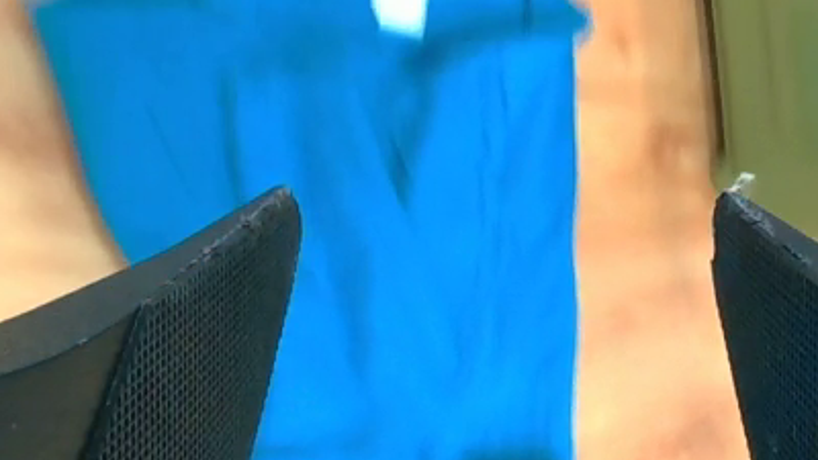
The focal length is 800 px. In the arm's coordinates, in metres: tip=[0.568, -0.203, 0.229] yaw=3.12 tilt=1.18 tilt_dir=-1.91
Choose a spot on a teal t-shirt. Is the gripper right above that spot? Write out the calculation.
Teal t-shirt: pixel (395, 232)
Going straight down, the gripper lands at: (180, 251)
Error right in the image ≈ 0.082 m
Error up in the image ≈ 0.011 m
Image right, in the arm's axes = (cos(yaw), sin(yaw)) = (cos(3.12), sin(3.12)) = (-1.000, 0.022)
Image up, in the arm's axes = (-sin(yaw), cos(yaw)) = (-0.022, -1.000)
Move = error right × image right + error up × image up = 0.082 × (-1.000, 0.022) + 0.011 × (-0.022, -1.000) = (-0.082, -0.009) m
New position = tip + move = (0.568, -0.203) + (-0.082, -0.009) = (0.486, -0.212) m
Length of the move = √((-0.082)² + (-0.009)²) = 0.082 m
Lined up (within 0.02 m)? 0.082 ≥ 0.02, so no
